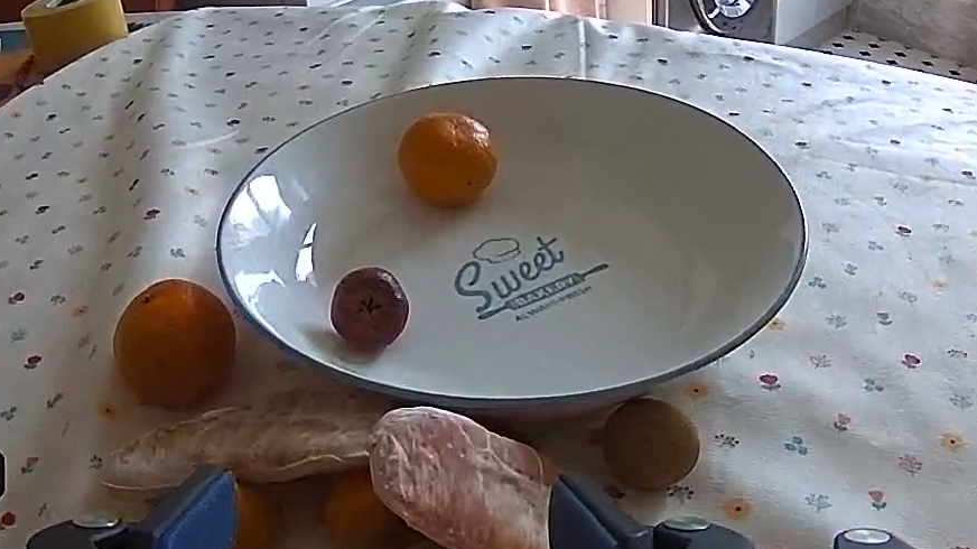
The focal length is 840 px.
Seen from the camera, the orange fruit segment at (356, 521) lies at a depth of 8.4 in.
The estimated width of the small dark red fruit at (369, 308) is 1.0 in.
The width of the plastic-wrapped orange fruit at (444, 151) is 1.6 in.
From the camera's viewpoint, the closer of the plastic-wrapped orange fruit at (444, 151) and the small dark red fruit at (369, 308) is the small dark red fruit.
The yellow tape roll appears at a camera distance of 23.2 in.
